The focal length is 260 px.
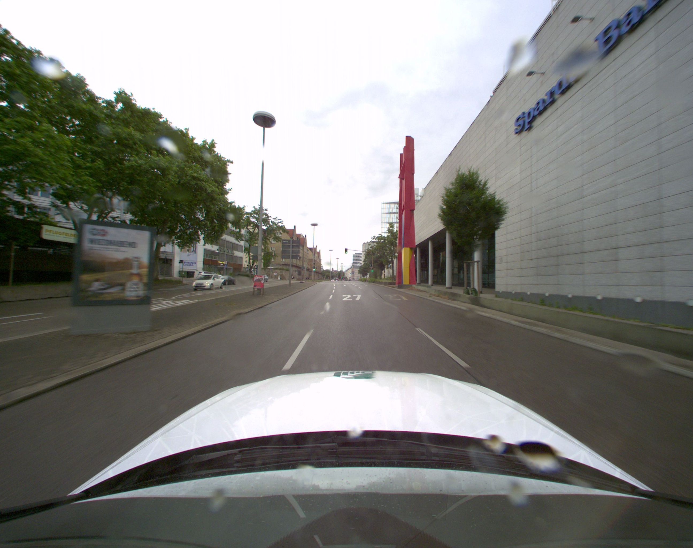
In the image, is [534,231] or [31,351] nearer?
[31,351]

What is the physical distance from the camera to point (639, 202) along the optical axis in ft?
31.8

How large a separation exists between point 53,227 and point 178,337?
29512 millimetres

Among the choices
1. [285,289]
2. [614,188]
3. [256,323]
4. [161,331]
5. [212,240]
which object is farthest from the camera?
[212,240]

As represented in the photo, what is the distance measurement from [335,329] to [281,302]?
26.5 ft

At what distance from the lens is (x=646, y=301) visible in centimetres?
934

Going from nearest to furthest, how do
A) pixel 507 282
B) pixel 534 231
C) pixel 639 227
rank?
pixel 639 227, pixel 534 231, pixel 507 282

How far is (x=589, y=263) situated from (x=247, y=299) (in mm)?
16820

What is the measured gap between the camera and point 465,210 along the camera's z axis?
13.9 metres

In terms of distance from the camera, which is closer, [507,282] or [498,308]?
[498,308]

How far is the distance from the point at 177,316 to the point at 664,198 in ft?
55.0

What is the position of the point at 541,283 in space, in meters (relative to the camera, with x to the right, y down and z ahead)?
(10.75, 0.61, 14.69)

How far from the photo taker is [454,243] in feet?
100

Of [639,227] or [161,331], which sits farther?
[639,227]

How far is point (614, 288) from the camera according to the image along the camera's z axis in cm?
1054

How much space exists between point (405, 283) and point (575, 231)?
1591 cm

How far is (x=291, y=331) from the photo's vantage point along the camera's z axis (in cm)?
711

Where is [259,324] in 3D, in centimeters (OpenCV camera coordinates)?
(-280, 158, 792)

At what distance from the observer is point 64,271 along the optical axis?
24.8m

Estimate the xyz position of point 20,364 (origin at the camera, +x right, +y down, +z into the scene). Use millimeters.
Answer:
(-5161, 1410, 4048)

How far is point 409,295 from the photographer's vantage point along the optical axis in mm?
18632

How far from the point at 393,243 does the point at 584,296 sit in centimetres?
3153

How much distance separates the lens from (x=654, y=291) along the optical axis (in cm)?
911
